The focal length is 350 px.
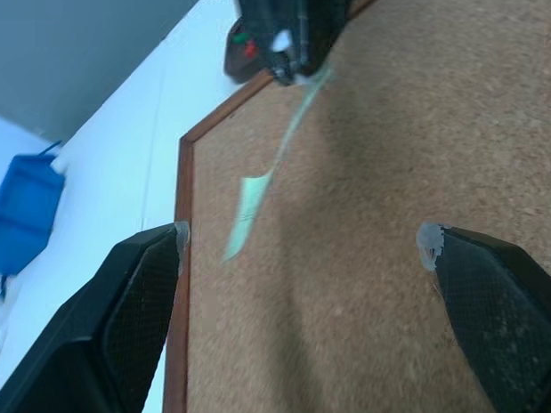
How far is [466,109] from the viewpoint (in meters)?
0.146

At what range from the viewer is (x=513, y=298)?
6.7 cm

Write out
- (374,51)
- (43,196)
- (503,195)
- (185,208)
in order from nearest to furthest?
(503,195), (374,51), (185,208), (43,196)

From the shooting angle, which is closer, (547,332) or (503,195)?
(547,332)

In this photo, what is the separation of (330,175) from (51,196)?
503 mm

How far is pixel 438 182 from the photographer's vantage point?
0.462 ft

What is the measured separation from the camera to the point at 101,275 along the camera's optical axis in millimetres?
69

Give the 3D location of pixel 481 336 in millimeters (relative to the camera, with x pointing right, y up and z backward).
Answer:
(46, -29, -77)

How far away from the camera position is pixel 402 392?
0.118 meters

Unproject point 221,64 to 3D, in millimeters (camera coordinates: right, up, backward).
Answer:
(-56, 148, -362)

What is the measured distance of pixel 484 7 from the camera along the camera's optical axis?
16.1 cm

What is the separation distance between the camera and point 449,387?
11.0 centimetres

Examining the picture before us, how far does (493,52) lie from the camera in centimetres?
14.8

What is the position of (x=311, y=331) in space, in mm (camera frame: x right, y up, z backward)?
(15, -54, -151)

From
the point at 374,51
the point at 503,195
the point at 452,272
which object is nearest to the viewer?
the point at 452,272

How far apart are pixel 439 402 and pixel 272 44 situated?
11.7cm

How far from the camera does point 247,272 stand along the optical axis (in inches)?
7.55

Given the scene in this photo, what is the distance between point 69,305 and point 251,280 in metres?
0.129

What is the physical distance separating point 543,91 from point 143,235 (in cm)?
14.7

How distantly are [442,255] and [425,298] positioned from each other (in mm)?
38

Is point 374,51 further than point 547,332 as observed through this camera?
Yes

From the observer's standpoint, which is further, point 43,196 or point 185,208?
point 43,196

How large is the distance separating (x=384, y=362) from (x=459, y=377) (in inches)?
0.98
